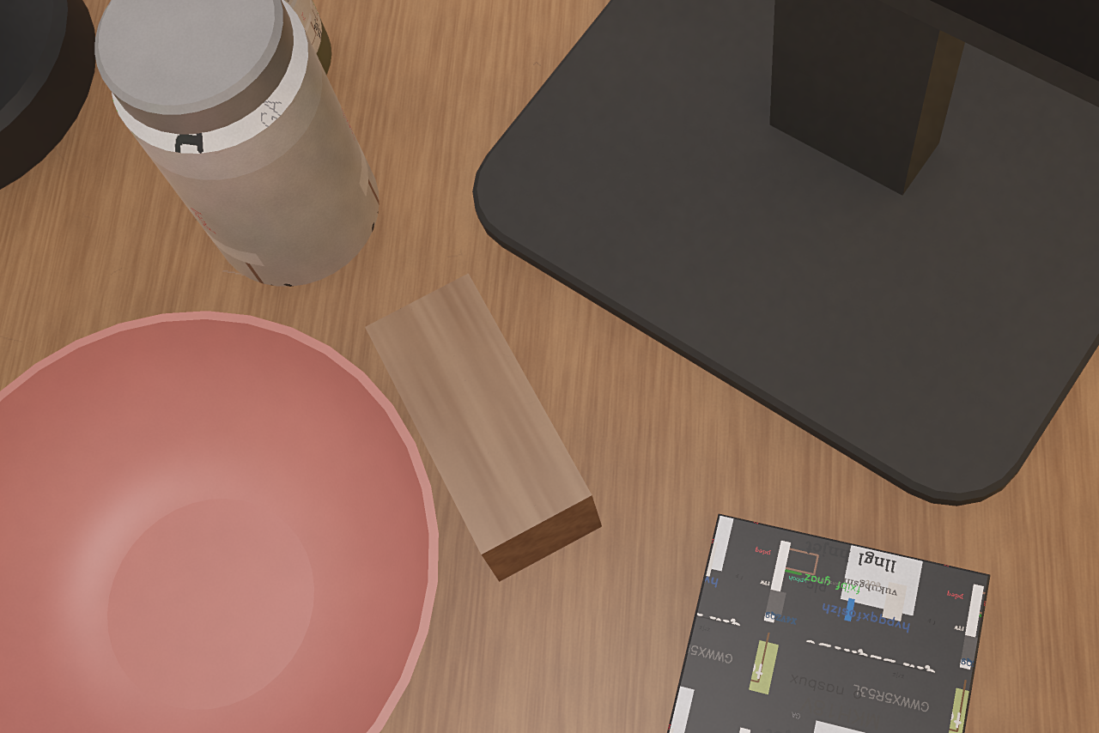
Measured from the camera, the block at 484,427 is 45.5 cm away.
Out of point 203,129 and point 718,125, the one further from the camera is point 718,125.
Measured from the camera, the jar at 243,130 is 42.9 cm away.
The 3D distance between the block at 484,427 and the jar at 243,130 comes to 11.9 cm.
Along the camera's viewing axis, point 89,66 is 56.3 cm out.
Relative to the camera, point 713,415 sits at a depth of 48.6 cm.
